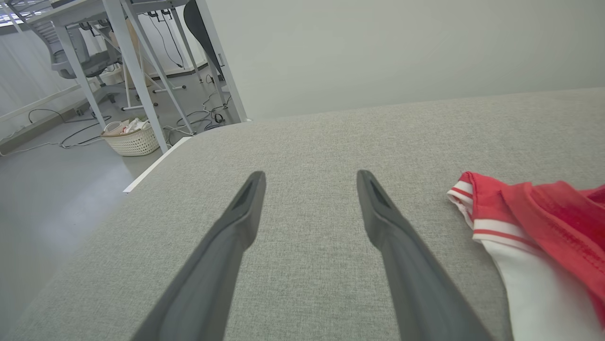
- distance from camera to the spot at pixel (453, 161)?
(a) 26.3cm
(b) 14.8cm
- a
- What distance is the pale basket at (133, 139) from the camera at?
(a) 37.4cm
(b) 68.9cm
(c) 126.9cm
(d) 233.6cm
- c
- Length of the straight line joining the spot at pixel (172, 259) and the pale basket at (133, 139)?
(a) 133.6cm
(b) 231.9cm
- a
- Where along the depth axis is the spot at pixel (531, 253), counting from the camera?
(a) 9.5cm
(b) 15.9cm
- b
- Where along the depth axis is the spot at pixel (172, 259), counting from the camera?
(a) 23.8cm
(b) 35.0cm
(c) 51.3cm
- a
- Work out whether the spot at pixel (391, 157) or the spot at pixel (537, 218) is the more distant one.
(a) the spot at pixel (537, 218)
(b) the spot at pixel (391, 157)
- b
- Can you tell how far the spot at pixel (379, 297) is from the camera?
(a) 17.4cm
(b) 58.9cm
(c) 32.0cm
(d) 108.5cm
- a
